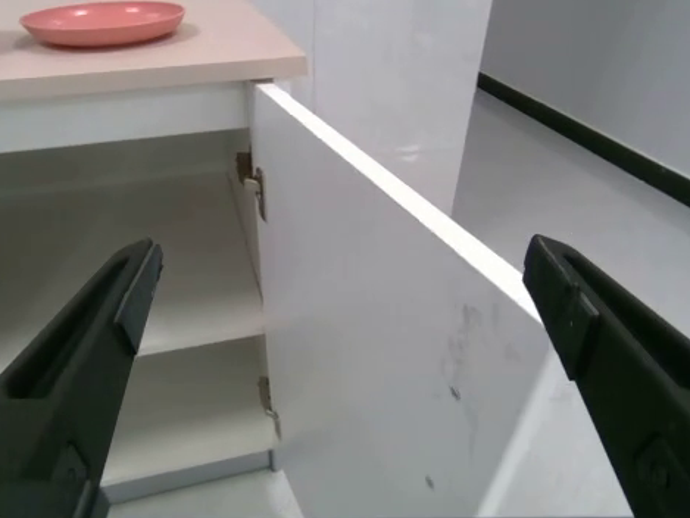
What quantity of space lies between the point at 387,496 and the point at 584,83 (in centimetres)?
191.9

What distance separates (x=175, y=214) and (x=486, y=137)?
1361mm

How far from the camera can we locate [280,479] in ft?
2.94

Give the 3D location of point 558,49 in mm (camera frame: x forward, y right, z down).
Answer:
(1952, 829, -824)

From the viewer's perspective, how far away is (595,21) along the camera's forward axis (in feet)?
5.82

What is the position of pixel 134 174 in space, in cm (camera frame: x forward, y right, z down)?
(88.3, -40.1, -16.0)

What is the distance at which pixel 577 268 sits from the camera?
10.9cm

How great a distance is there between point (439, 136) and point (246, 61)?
0.90 m

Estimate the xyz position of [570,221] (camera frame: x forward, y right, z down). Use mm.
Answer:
(1516, 677, -114)

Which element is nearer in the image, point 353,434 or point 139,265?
point 139,265

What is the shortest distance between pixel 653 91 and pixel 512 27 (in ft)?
2.45

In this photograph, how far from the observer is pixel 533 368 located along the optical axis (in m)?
0.20

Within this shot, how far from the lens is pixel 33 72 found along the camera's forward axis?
40.0 cm

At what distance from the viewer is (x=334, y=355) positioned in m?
0.44

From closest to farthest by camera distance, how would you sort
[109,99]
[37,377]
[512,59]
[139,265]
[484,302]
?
[37,377] → [139,265] → [484,302] → [109,99] → [512,59]

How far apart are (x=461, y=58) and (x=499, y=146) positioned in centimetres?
70.7

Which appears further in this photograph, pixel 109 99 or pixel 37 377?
pixel 109 99

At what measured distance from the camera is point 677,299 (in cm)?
132.6

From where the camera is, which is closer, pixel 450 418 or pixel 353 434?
pixel 450 418

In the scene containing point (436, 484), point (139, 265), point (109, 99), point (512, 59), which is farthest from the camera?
point (512, 59)

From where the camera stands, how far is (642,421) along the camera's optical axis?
0.271 feet

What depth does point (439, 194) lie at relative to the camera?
1.37 metres

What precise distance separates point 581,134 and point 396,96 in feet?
3.55
